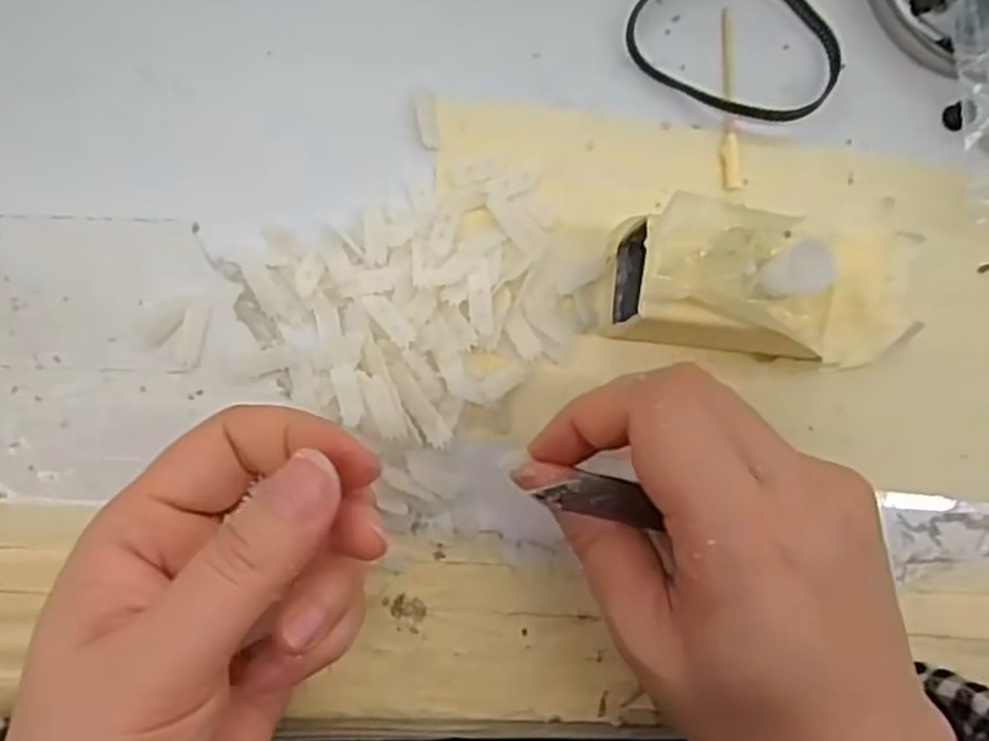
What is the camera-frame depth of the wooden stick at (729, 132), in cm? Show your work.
Edges: (722, 9), (734, 192)
Real span across the view ≈ 5.9 cm
Span in the image = √((734 − 722)² + (192 − 9)²) = 183 px
Focal length ≈ 790 px
Distance = focal length × real span / span in the image = 790 × 5.9 / 183 = 25.5 cm
